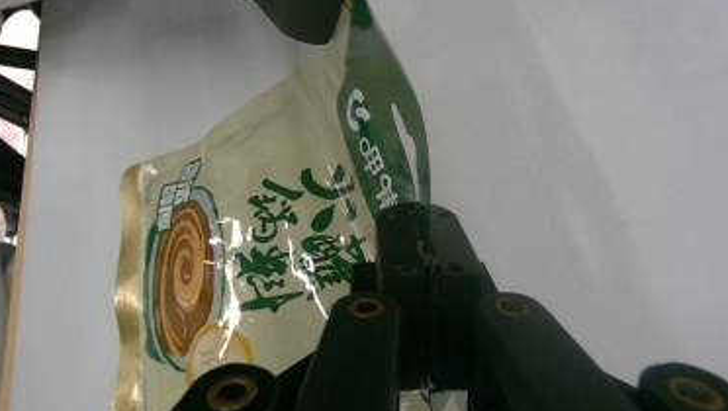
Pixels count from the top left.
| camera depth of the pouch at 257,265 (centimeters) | 16.2 |
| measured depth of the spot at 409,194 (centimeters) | 13.0 |
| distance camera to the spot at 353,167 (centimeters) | 16.4 |
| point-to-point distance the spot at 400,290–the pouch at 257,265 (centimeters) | 9.6 |
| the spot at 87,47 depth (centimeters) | 24.4 |
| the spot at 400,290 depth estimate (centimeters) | 7.9 |
